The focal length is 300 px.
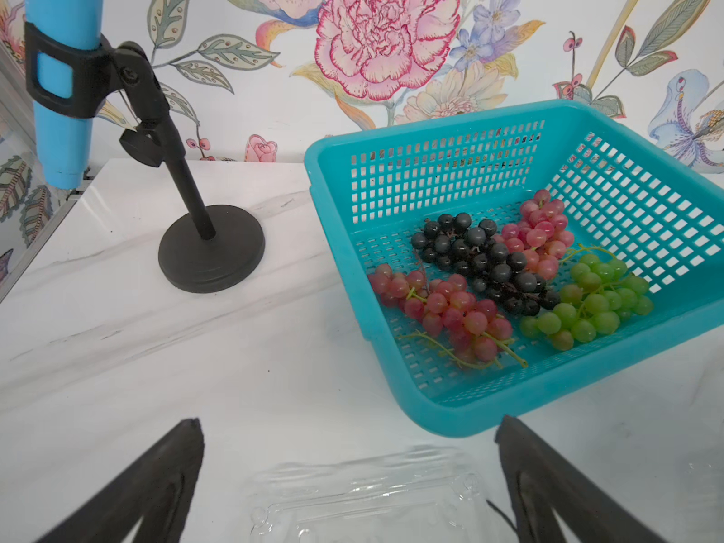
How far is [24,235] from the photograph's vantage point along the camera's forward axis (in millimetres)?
378

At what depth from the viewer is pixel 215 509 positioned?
21.3 centimetres

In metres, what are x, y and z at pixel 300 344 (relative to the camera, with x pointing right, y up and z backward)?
(-0.059, -0.063, -0.285)

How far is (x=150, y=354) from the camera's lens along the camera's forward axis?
0.270 metres

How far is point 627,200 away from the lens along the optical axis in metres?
0.335

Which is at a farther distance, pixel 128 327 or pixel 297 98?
pixel 297 98

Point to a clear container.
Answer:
[363,494]

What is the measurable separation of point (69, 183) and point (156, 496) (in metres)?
0.284

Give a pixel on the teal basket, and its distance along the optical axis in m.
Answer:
(443, 417), 0.158 m

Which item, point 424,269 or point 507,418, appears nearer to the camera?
point 507,418

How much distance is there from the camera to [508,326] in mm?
271

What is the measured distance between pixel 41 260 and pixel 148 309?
0.482ft

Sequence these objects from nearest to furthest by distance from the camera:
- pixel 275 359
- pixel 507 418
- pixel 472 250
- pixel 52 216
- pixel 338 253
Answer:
1. pixel 507 418
2. pixel 338 253
3. pixel 275 359
4. pixel 472 250
5. pixel 52 216

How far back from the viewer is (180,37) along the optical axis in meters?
0.324

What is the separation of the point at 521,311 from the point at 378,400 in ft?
0.518

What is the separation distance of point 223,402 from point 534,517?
0.236 metres

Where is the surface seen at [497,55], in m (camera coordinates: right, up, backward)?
(0.157, 0.236, -0.356)

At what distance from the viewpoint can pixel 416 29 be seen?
0.332 meters

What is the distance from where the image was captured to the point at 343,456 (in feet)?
0.776

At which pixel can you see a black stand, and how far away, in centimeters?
(210, 255), 31.2 centimeters
